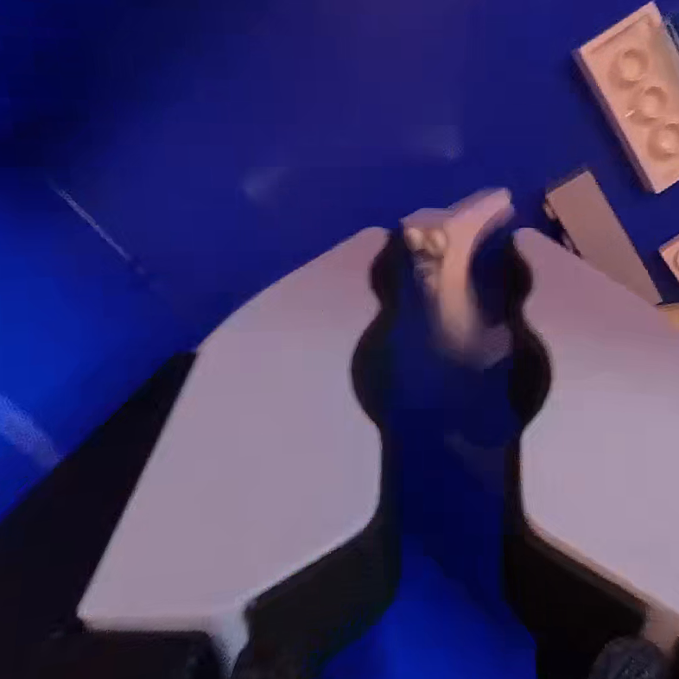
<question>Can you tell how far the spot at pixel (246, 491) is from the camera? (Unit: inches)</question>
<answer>3.1 inches</answer>
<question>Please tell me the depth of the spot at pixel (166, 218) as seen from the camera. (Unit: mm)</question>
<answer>163 millimeters</answer>
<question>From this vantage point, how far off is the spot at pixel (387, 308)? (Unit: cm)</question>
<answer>10.3 centimeters</answer>
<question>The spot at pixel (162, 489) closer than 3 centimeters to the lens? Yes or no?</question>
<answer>No</answer>
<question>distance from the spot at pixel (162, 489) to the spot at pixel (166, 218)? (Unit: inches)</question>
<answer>3.7 inches</answer>
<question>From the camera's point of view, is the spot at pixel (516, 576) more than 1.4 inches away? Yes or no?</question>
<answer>Yes</answer>
